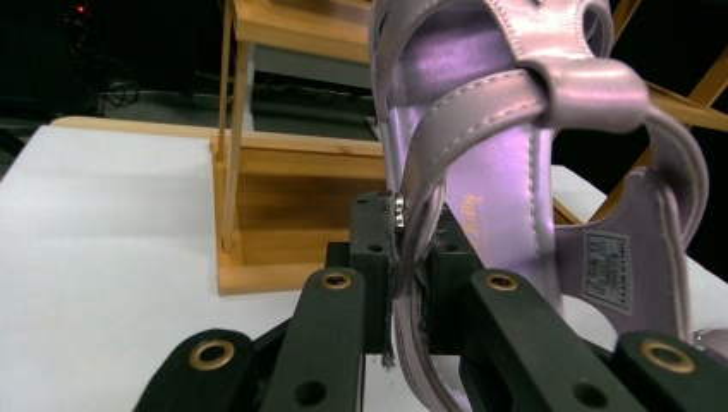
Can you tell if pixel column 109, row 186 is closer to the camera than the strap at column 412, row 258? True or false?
false
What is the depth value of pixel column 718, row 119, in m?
0.333 m
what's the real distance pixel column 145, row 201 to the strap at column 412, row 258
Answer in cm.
31.3 cm
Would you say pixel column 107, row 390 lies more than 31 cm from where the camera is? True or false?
false
